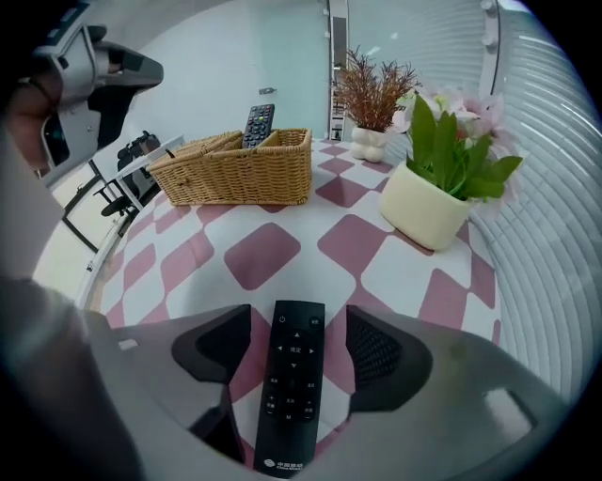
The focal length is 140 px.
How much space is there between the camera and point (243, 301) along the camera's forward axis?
130 millimetres

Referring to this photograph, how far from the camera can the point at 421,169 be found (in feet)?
0.42

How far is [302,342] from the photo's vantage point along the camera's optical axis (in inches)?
3.75

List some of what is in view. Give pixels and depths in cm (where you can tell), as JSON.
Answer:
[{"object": "remote", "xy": [289, 395]}, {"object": "basket", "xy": [234, 173], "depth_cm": 18.1}]

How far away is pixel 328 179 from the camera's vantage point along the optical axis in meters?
0.27

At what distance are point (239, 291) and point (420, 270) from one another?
0.21m

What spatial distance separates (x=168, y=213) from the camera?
23.4 centimetres

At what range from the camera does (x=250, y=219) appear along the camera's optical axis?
20.3 centimetres

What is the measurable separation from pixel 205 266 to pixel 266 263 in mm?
79

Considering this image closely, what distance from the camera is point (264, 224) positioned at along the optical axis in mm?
194

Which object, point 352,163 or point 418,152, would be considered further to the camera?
point 352,163

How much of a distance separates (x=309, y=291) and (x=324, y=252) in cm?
4.9

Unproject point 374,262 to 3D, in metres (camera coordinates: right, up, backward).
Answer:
(0.085, -0.027, -0.150)

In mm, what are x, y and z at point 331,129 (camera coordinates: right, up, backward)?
(453, 1586, -1725)

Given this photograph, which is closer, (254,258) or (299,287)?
(299,287)

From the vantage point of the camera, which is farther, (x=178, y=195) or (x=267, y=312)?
(x=178, y=195)

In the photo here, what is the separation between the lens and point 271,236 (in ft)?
0.59

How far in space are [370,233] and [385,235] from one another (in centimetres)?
2.2
